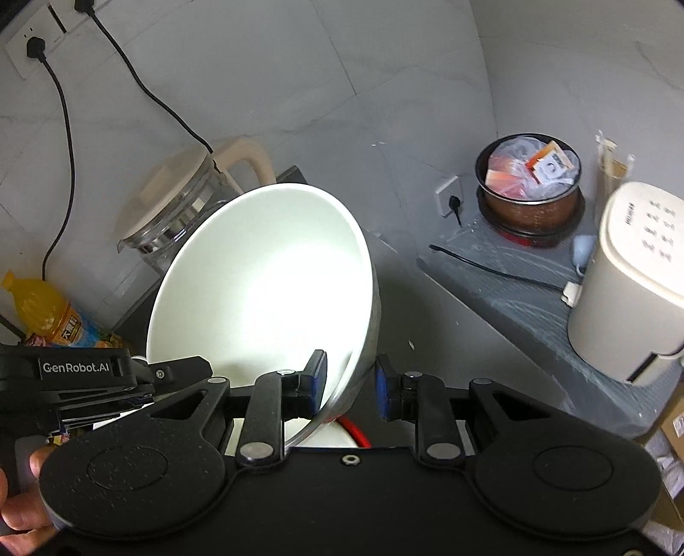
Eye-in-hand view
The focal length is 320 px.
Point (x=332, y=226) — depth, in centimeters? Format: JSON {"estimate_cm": 15.8}
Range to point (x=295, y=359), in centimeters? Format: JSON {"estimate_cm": 18.7}
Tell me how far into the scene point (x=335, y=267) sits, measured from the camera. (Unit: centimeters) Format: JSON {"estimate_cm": 17.4}
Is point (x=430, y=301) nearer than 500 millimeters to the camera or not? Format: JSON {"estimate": true}
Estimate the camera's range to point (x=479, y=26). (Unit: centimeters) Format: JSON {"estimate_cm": 51.2}
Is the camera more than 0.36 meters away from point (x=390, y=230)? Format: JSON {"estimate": true}
